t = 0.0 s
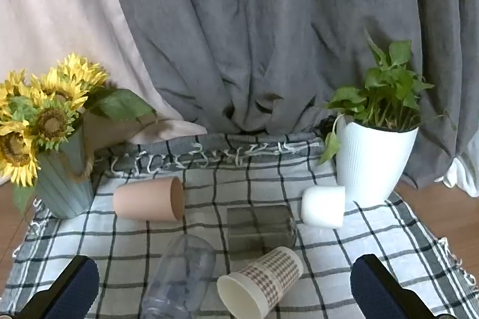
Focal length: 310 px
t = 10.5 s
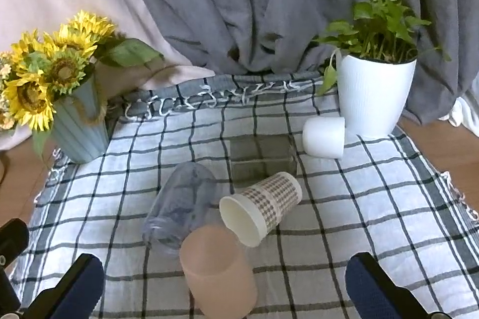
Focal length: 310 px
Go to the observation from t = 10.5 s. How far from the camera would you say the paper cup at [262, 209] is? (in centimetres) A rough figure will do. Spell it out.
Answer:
Thirty-six centimetres
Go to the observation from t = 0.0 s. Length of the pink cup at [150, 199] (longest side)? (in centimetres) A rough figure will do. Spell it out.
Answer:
Eleven centimetres
